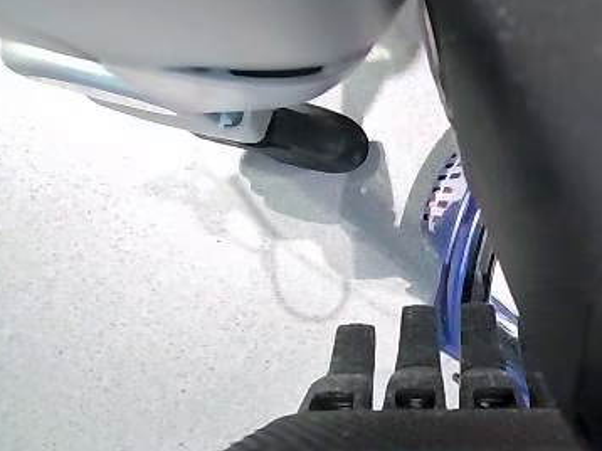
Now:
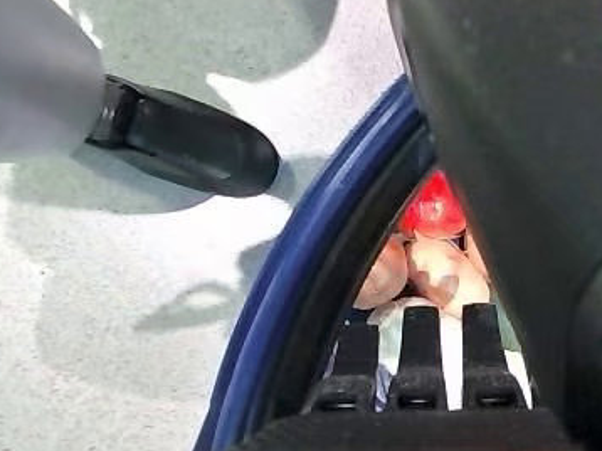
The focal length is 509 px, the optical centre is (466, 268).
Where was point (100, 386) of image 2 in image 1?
[268, 317]
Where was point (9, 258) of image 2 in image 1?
[193, 230]
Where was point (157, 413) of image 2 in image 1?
[309, 332]
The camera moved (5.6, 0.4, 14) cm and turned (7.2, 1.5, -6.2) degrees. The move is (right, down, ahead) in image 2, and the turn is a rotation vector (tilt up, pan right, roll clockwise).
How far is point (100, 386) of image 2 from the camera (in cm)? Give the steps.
Match in image 1: (268, 317)
Lens distortion: small
Without the rotation = (268, 317) rotated by (-7.2, -1.5, 6.2) degrees = (241, 360)
Disparity in x = 241 - 100 = 141 px
Pixels from centre = 241 - 466 = -225 px
Depth = (focal length × move right - pixels from centre × move ahead) / disparity = (509 × 5.6 - (-225) × 14) / 141 = (2850.4 - (-3150)) / 141 = 6000.4 / 141 = 42.6 cm
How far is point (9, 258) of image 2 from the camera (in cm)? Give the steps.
Match in image 1: (193, 230)
Lens distortion: small
Without the rotation = (193, 230) rotated by (-7.2, -1.5, 6.2) degrees = (179, 264)
Disparity in x = 179 - 9 = 170 px
Pixels from centre = 179 - 466 = -287 px
Depth = (focal length × move right - pixels from centre × move ahead) / disparity = (509 × 5.6 - (-287) × 14) / 170 = (2850.4 - (-4018)) / 170 = 6868.4 / 170 = 40.4 cm
